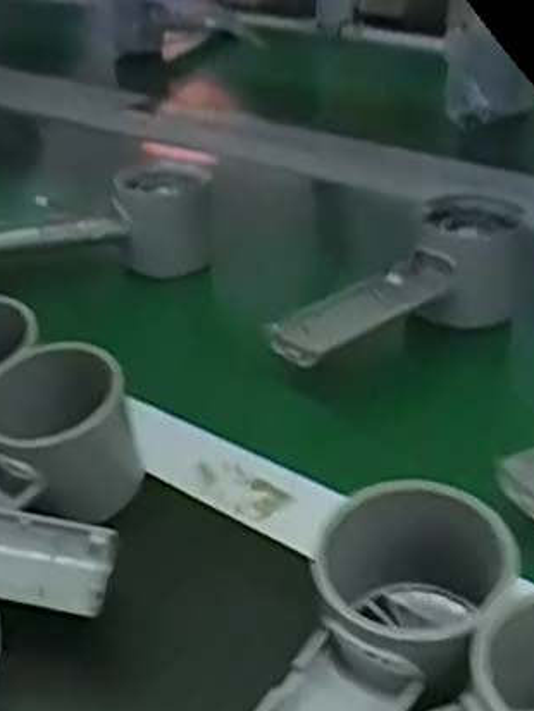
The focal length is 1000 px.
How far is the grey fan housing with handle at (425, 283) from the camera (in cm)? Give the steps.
Opposite edges: (266, 327), (515, 269)
Actual span ≈ 12.8 cm
Apparent span = √((515 − 266)² + (327 − 269)²) = 256 px
Distance = focal length × actual span / apparent span = 1000 × 12.8 / 256 = 50.0 cm
